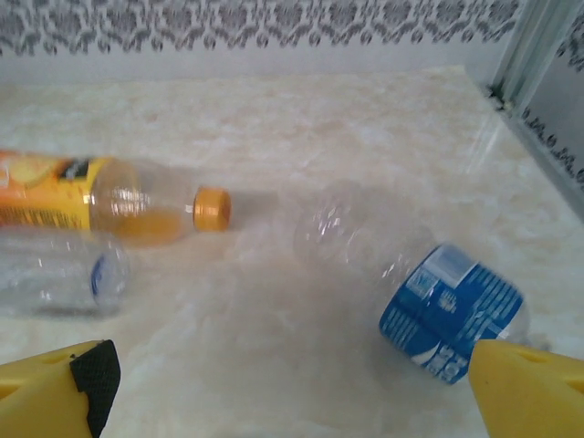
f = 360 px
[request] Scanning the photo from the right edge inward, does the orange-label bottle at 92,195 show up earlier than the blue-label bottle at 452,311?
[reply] No.
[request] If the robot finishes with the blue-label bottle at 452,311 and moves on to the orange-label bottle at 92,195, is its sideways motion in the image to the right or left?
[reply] Left.
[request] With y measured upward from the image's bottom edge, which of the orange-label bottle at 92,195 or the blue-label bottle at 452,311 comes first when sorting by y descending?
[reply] The orange-label bottle.
